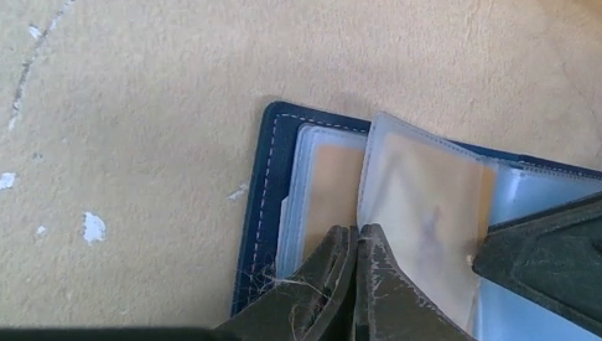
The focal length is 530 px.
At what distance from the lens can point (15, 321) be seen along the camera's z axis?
0.135m

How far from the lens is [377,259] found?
0.112m

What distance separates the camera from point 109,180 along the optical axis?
0.141 m

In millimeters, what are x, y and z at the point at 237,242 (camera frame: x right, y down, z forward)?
(-17, 20, 154)

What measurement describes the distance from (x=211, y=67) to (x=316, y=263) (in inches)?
2.59

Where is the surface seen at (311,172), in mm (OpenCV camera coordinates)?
(4, 1, 158)

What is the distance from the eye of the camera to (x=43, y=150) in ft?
0.443

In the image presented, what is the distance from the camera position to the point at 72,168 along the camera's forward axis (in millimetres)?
137

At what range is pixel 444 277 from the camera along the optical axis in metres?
0.173

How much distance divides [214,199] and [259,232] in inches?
0.61

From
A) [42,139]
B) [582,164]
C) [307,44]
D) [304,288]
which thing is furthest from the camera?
[582,164]

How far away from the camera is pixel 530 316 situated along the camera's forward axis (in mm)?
187

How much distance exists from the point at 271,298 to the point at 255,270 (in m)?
0.062

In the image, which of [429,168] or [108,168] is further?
[429,168]

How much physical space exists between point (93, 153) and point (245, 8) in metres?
0.055

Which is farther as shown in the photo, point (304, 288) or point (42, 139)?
point (42, 139)

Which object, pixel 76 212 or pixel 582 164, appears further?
pixel 582 164

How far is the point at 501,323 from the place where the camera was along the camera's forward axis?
0.184 meters

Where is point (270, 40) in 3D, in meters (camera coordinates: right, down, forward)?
(-0.008, -0.037, 0.154)

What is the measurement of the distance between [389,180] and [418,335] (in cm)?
9.2

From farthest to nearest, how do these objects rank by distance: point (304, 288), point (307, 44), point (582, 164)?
point (582, 164) → point (307, 44) → point (304, 288)

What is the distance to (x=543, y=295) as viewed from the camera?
0.492 ft

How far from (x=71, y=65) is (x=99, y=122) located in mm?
15
